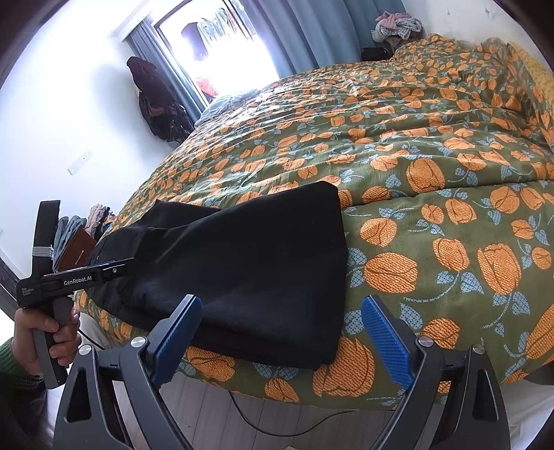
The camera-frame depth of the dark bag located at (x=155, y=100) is 182.3 cm.
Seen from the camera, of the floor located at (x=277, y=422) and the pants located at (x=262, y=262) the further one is the floor.
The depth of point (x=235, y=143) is 51.7 cm.
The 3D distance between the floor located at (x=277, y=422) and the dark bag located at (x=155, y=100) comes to 295.3 cm.
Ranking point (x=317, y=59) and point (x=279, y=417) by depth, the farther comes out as point (x=317, y=59).
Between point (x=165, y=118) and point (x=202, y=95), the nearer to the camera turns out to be point (x=165, y=118).
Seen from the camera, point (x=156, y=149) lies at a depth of 223.6 cm.
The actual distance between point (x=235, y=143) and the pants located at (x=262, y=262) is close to 43.1 cm.
